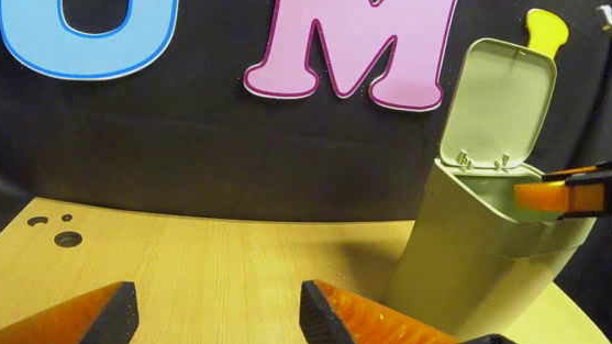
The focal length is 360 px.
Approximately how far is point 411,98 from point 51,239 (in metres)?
0.704

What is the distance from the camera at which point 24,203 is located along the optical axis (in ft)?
1.799

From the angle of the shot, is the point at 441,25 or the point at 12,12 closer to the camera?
the point at 12,12

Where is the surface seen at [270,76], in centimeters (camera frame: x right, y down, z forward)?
(-4.9, -16.0, 50.0)

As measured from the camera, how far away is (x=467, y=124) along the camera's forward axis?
1.494ft

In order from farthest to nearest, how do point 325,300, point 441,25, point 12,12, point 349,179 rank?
1. point 349,179
2. point 441,25
3. point 12,12
4. point 325,300

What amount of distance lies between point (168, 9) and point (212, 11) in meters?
0.062

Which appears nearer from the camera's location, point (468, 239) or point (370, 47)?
point (468, 239)

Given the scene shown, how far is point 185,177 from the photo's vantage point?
58.2 cm

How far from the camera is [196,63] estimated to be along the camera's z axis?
18.16 inches

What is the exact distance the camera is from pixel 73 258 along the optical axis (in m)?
0.483

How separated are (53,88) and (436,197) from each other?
0.577 meters

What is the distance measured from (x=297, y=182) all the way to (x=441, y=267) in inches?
12.85

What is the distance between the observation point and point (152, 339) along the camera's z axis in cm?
38.9

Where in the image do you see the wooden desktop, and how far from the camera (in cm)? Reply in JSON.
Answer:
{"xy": [191, 276], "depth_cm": 53.1}

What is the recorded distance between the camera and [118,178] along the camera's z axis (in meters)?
0.557

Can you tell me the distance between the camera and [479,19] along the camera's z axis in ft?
1.723

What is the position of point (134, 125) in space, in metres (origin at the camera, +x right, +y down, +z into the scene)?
(-0.266, -0.079, 0.496)
